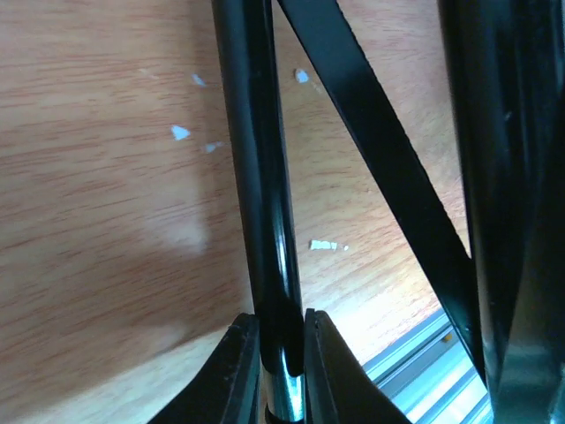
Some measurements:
Tell me how far into the scene the surface at [104, 105] sits, measured from the camera.
A) 7.6 centimetres
B) 15.3 centimetres
C) 3.7 centimetres
Answer: A
How far into the scene is the black tripod music stand at [260, 176], counting from the camera?
A) 8.3 centimetres
B) 38.5 centimetres
C) 17.8 centimetres
Answer: A
What's the depth of the surface at [155, 398] in this frame?
A) 9.1 centimetres
B) 16.8 centimetres
C) 4.9 centimetres
Answer: A
Compared with the surface at [198, 193], is the surface at [261, 353] closer to the camera?
A) No
B) Yes
Answer: B
